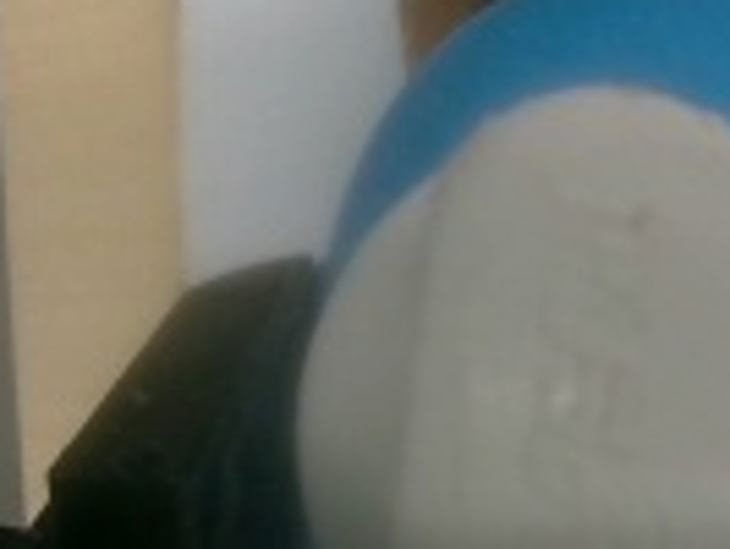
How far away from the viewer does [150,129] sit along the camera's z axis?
475 mm

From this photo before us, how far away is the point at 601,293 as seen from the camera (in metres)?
0.074

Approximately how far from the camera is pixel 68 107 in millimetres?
489

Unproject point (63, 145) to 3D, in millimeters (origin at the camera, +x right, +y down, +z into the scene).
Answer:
(-117, -50, 488)

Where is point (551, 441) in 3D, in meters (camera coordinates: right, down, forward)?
(0.012, 0.010, 0.073)

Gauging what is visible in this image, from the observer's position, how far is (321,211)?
439mm

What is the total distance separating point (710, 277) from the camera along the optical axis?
0.241ft

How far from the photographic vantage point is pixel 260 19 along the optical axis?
1.491 feet

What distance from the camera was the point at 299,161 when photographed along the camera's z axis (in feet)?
1.458

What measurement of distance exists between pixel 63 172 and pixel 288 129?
99 mm

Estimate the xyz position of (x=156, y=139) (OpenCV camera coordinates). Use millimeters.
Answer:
(-78, -51, 473)

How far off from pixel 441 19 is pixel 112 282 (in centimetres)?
23.2

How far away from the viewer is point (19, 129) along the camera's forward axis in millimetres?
496

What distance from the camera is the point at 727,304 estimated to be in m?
0.073

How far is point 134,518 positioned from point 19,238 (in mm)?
437
